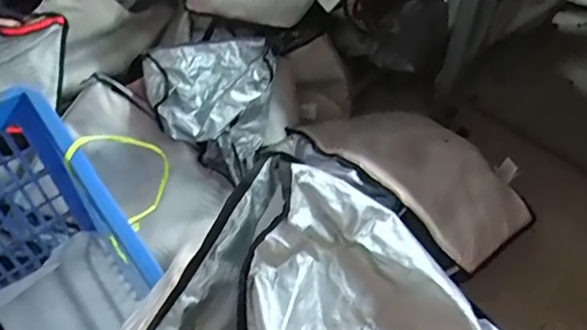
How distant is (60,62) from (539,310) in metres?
1.325

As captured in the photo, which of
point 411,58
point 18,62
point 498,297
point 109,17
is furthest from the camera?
point 411,58

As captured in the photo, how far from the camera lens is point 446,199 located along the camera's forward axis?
1165 millimetres

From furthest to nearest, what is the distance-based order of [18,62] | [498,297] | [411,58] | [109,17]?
[411,58] > [498,297] > [109,17] > [18,62]

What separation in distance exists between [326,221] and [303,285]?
0.055 metres

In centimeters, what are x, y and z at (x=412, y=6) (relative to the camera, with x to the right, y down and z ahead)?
(32.5, -43.1, 142.8)

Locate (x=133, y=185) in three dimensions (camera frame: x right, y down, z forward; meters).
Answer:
(-0.379, 0.048, 1.243)

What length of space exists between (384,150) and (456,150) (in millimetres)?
190

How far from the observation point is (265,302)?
0.405 metres

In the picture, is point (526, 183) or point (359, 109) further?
point (359, 109)

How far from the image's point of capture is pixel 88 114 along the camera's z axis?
1.154 meters

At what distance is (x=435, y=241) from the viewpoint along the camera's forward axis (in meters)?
1.113

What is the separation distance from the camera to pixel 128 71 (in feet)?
4.001

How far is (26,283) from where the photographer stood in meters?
1.146

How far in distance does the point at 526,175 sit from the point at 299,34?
2.245ft

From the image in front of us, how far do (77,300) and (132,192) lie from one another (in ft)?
0.872

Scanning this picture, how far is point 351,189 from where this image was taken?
1.468 ft

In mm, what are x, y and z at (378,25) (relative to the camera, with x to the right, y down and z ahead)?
(245, -403, 1517)

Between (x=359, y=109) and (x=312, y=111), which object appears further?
(x=359, y=109)

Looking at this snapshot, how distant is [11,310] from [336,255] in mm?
972

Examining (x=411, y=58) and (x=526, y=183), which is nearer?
(x=526, y=183)

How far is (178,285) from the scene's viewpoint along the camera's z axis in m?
0.457

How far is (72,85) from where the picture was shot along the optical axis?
121.7 cm
